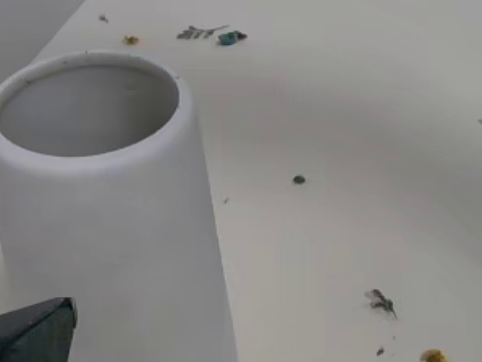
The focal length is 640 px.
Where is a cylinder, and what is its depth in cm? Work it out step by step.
Position in the image: (89, 134)
Edges: (12, 279), (218, 242)
Apparent size = √((218 − 12)² + (279 − 242)²) = 209 px
Actual size ≈ 6.1 cm
Distance from the camera = focal length × actual size / apparent size = 640 × 6.1 / 209 = 18.7 cm
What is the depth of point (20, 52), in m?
0.448
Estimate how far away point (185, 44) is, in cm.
45.5
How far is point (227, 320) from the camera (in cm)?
22.5
